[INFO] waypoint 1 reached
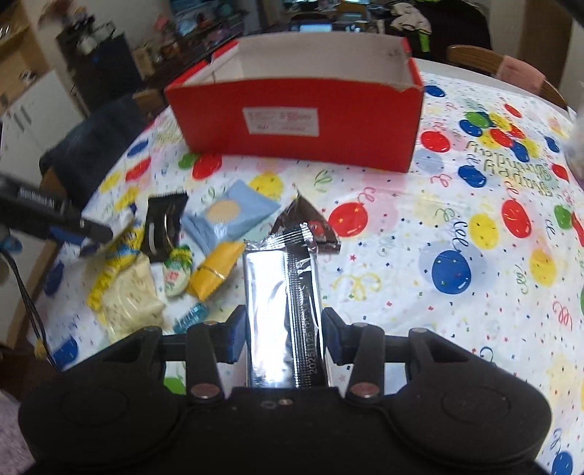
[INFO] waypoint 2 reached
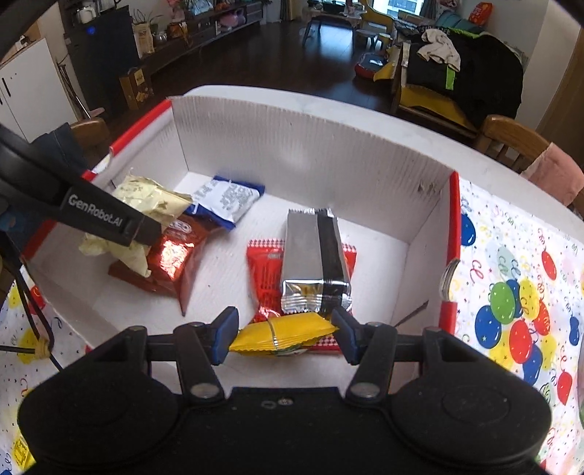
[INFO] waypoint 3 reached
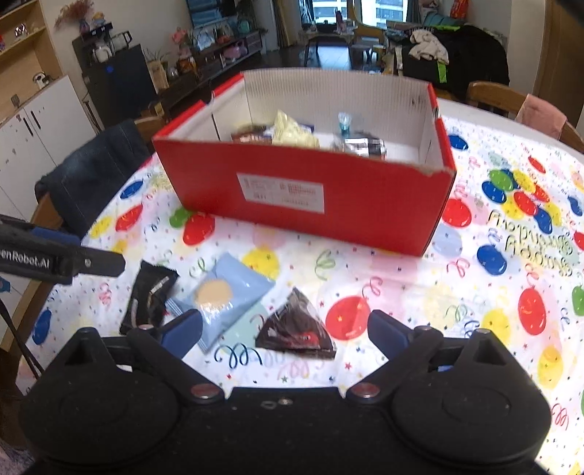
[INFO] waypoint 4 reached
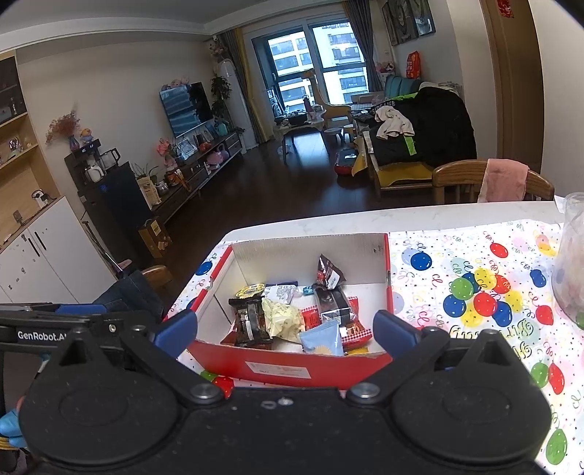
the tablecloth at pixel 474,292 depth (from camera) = 0.378 m
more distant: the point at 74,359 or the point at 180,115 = The point at 180,115
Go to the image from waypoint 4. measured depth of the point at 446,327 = 0.349 m
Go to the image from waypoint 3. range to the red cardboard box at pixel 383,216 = 0.218 m
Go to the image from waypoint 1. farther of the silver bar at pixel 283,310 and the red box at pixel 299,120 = The red box
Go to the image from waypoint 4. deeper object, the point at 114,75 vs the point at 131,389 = The point at 114,75
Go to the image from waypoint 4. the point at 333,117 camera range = 4.131 m
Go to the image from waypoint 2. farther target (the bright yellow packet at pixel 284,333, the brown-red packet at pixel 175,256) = The brown-red packet
